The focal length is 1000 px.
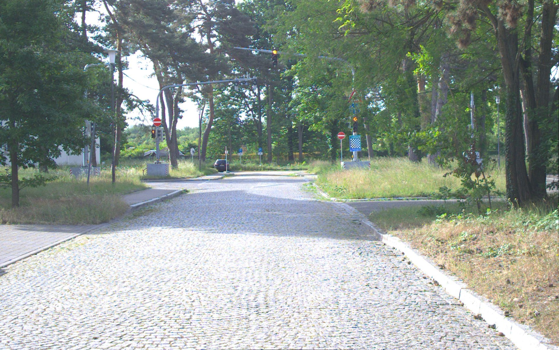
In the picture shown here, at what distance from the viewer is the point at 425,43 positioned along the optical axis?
22281mm

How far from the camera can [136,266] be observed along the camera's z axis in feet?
46.9

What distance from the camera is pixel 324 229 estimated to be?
21148mm

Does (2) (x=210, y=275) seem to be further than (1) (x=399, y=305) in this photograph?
Yes

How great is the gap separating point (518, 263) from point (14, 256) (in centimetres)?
881

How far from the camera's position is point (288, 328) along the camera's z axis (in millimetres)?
8917

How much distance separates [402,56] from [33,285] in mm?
11126

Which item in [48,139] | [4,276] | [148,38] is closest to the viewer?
[4,276]

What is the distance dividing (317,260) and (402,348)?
681 centimetres

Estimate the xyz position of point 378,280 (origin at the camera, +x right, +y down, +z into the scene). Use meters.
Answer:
(1.25, 1.35, 12.44)

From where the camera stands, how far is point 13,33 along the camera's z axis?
25178 mm

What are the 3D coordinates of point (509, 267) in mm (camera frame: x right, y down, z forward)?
(2762, 1128, 11896)

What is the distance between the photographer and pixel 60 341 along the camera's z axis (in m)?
8.30

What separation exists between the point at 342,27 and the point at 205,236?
20.1ft

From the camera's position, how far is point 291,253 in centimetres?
1589

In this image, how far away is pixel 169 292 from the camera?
11283 millimetres

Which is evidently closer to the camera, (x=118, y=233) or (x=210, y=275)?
(x=210, y=275)

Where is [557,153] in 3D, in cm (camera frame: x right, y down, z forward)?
(562, -35, 2003)

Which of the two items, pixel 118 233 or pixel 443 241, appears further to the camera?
pixel 118 233

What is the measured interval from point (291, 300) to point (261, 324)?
168cm

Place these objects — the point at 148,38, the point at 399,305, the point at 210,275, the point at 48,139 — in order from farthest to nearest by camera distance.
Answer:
the point at 148,38
the point at 48,139
the point at 210,275
the point at 399,305

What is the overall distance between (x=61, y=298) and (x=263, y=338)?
3.61 metres

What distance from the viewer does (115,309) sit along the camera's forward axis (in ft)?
33.2
